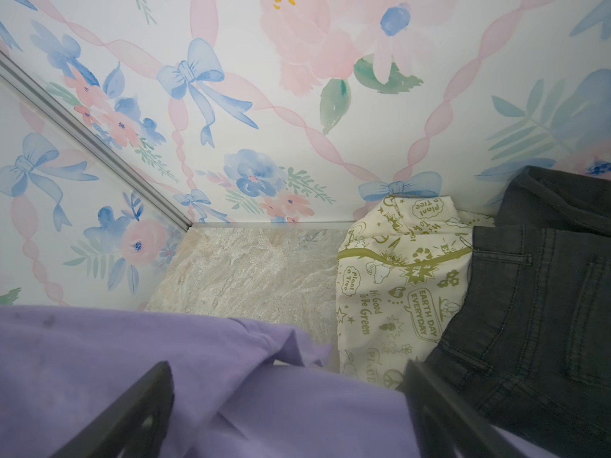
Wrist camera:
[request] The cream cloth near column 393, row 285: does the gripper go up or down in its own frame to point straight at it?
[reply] down
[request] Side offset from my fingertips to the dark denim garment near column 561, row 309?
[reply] 29.4 cm to the right
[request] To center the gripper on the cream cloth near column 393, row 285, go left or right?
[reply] right
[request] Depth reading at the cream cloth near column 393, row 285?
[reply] approx. 39.7 cm
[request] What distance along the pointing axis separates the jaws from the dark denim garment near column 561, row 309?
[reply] approx. 14.4 cm
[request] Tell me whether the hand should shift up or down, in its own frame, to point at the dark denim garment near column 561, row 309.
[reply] down
